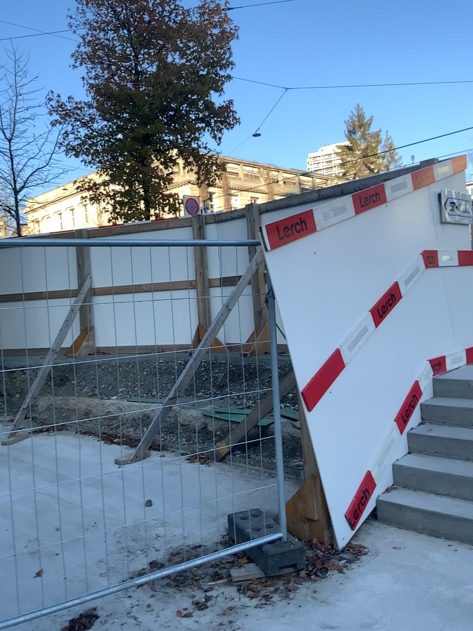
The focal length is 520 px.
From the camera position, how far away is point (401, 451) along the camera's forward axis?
13.3 ft

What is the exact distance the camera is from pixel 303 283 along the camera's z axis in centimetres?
331

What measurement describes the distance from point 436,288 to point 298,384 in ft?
7.26

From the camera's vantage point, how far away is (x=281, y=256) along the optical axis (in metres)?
3.14

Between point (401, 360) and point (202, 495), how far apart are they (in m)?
2.02

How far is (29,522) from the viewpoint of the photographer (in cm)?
402

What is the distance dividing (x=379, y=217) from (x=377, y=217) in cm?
5

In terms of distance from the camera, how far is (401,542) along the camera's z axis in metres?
3.40

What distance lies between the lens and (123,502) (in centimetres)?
439

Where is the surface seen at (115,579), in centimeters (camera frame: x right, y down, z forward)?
(-73, 165, 319)

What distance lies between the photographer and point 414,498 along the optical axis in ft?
11.8

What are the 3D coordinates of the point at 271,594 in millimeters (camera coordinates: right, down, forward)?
(196, 1573, 2891)

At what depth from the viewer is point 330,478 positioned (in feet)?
11.3

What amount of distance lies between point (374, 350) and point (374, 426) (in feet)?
1.89

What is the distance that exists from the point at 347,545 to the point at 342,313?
1.51 metres

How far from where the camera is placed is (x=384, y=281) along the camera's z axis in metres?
4.16

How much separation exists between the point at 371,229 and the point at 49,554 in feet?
10.7

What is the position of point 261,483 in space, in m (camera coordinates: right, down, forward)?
(0.23, 1.55, 4.66)
